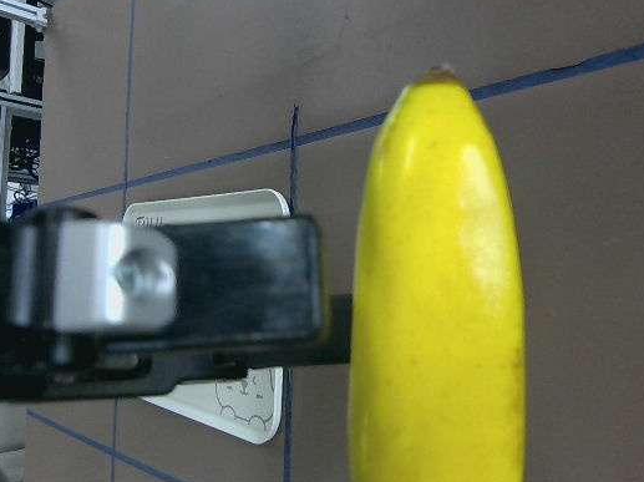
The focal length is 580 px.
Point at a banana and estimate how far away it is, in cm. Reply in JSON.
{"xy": [436, 392], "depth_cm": 10.3}
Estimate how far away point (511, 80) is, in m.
0.434
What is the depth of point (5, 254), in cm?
9.1
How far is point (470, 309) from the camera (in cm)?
10.6
